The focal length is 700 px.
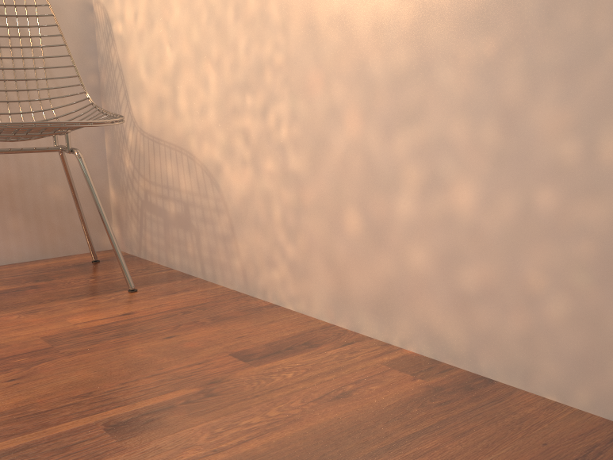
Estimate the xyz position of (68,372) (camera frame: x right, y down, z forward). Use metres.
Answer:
(-0.46, 0.28, 1.36)

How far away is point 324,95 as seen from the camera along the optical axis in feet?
5.11

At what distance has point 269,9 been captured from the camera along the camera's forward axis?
1.67 meters

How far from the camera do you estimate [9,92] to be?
227cm

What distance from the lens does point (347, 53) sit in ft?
4.87

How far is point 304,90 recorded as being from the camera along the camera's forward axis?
1.61 m

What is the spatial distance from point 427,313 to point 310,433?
0.42 meters

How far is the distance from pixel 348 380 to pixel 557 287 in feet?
1.35

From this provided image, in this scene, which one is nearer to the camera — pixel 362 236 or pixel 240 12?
pixel 362 236

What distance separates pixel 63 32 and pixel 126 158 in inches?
17.4

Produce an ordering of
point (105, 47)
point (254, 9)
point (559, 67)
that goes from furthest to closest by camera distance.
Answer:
point (105, 47)
point (254, 9)
point (559, 67)

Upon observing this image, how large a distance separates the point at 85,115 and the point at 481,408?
5.85 feet

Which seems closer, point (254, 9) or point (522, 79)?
point (522, 79)

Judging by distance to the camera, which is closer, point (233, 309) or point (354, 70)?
point (354, 70)

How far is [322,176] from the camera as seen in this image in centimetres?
160

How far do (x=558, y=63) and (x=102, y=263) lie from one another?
5.40 feet

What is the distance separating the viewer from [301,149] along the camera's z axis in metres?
1.64

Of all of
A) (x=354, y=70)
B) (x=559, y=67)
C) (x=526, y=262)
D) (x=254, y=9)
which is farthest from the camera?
(x=254, y=9)

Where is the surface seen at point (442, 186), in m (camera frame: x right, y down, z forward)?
(0.26, -0.08, 1.33)

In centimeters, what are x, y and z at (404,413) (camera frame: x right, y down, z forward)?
(16, 31, 114)

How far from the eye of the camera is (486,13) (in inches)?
47.7

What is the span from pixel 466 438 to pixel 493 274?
33cm

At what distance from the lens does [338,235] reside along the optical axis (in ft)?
5.18
